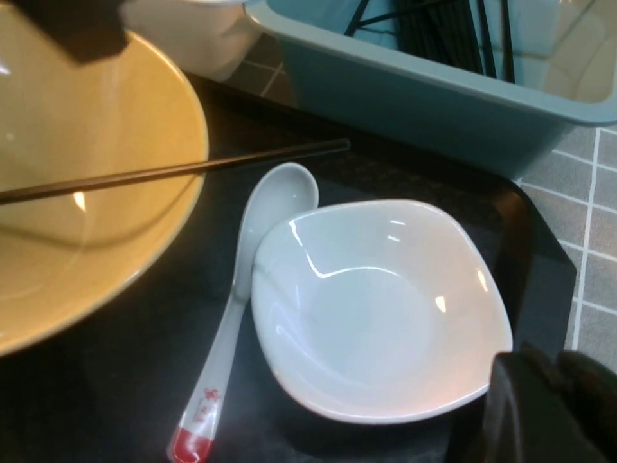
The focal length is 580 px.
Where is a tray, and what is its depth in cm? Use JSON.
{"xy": [75, 400], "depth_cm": 29.0}
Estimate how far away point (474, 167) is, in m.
0.39
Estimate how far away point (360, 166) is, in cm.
39.5
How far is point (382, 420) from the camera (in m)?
0.26
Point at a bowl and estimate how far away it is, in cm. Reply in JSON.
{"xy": [381, 320], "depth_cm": 31.9}
